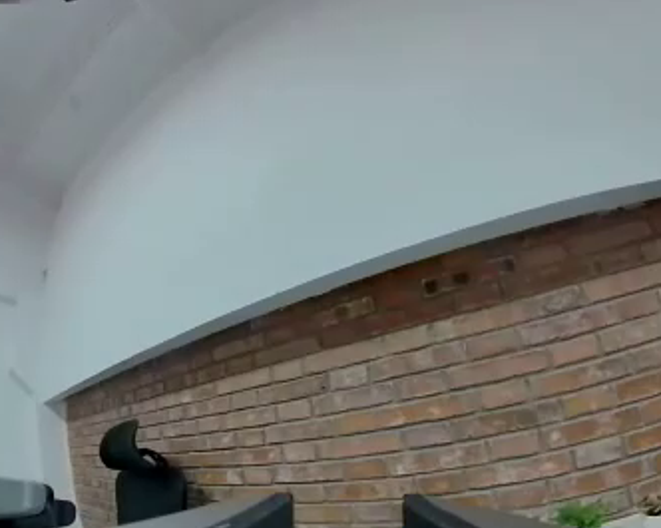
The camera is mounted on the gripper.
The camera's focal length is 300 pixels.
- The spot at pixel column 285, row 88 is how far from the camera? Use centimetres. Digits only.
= 111.0
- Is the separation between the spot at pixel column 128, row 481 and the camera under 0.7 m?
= no
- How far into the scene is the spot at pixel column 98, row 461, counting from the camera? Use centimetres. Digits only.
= 124.8
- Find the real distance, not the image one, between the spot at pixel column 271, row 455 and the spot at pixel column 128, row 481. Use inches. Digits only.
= 28.7
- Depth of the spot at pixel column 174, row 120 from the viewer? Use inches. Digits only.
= 57.8
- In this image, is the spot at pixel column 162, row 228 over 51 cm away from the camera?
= yes
